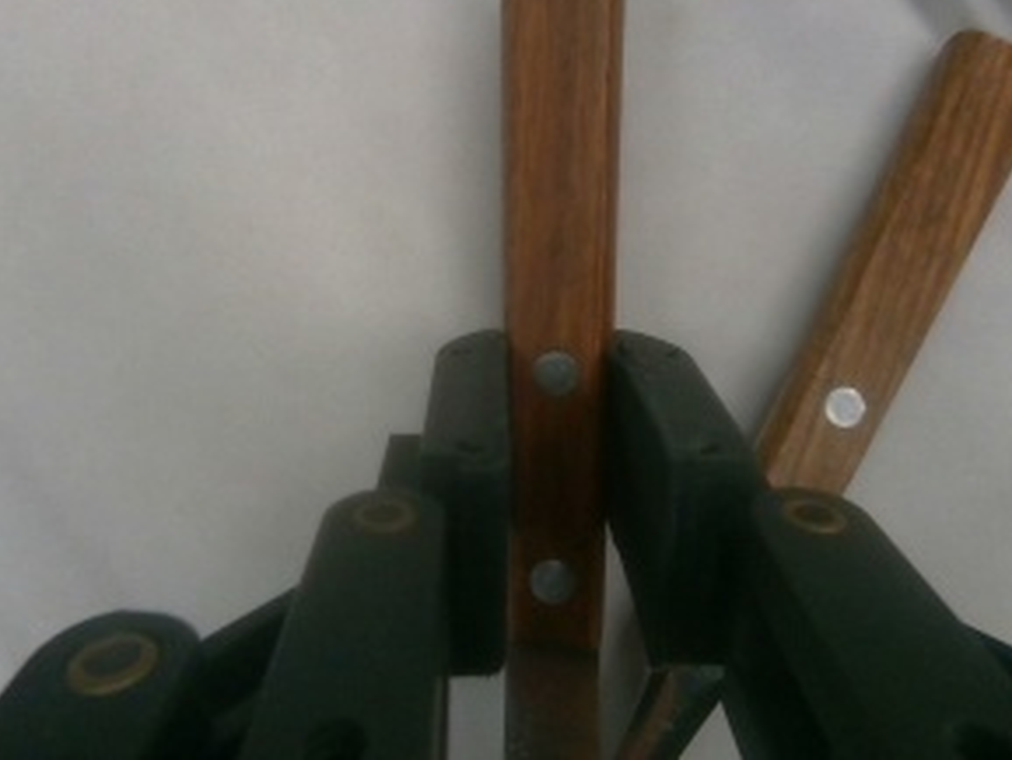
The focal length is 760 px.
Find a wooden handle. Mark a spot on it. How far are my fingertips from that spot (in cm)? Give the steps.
Where the fingertips would meet: pixel (548, 398), depth ≈ 11.2 cm
Wooden handle: pixel (558, 183), depth ≈ 8.4 cm
Forward = object depth − fingertip depth = 8.4 − 11.2 = -2.8 cm
Right of the fingertips ≈ -0.1 cm
Down from the fingertips ≈ -2.6 cm
Total distance = √(forward² + right² + down²) = √((-2.8)² + (-0.1)² + (-2.6)²) = 3.8 cm
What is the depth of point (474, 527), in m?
0.071
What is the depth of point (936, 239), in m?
0.110
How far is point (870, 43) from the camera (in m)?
0.121
